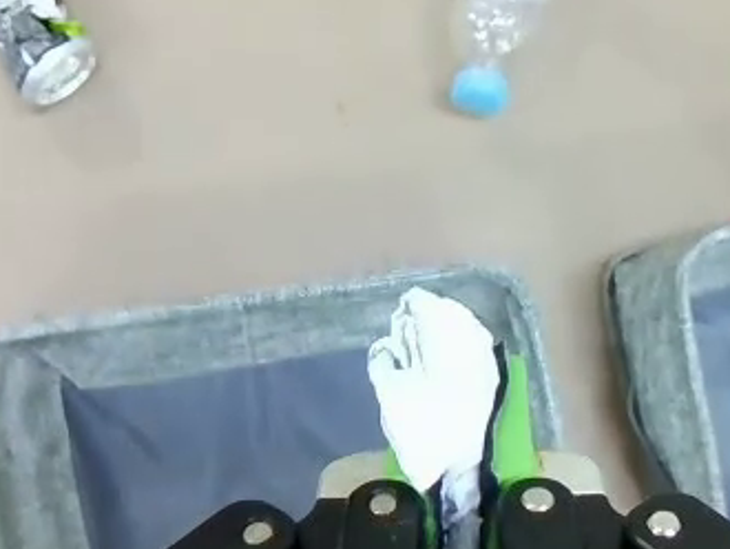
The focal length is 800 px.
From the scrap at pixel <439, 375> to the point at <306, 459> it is thirty-one centimetres.
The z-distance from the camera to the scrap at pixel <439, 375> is thirteen centimetres.
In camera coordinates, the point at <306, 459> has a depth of forty-three centimetres.
